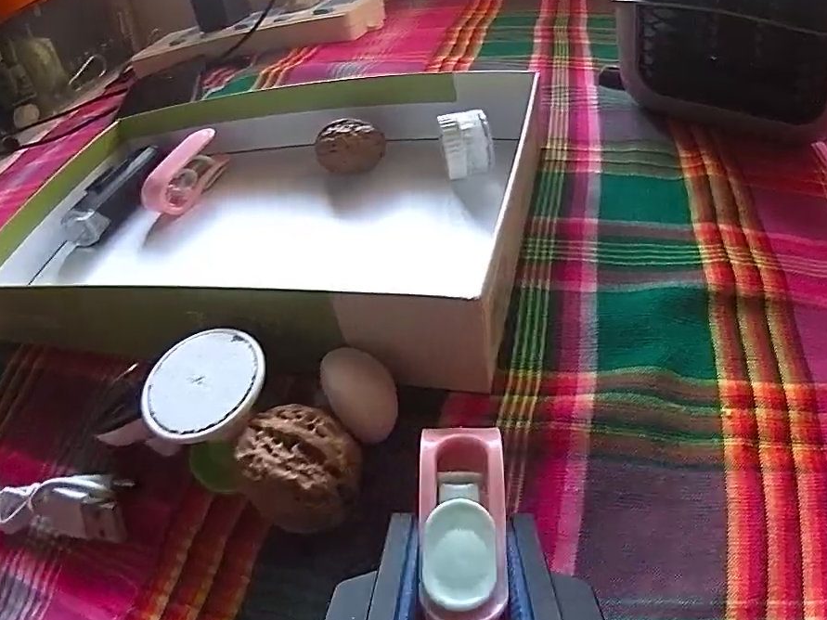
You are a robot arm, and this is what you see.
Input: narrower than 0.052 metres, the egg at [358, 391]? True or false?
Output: true
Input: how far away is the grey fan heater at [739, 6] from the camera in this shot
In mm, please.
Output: It's roughly 184 millimetres from the lens.
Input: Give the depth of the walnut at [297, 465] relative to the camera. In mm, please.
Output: Roughly 119 millimetres.
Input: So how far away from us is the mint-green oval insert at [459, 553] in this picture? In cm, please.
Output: I'd say 10.7 centimetres.
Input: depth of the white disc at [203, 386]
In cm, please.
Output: Looks like 12.8 centimetres.
